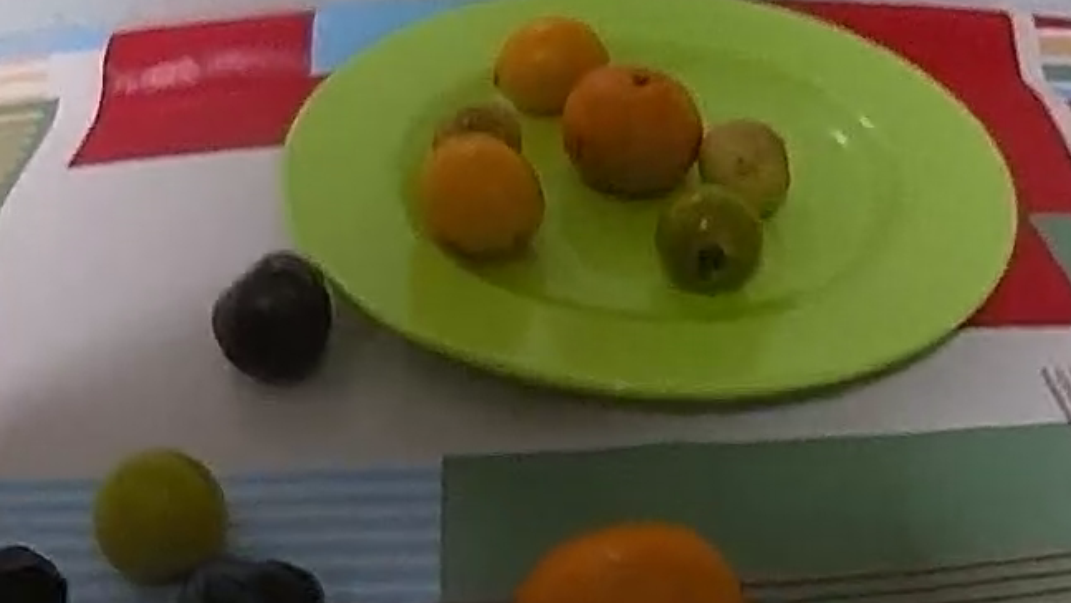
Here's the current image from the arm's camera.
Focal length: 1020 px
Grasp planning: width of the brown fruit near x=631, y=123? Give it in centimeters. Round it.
4 centimeters.
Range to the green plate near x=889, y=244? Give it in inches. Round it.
11 inches.
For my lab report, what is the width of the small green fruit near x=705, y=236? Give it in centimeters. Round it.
3 centimeters.
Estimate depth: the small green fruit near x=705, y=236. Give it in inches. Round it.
10 inches.
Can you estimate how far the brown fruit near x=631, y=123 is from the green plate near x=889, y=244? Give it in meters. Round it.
0.08 meters.
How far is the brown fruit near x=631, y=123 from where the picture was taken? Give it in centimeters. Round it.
28 centimeters.
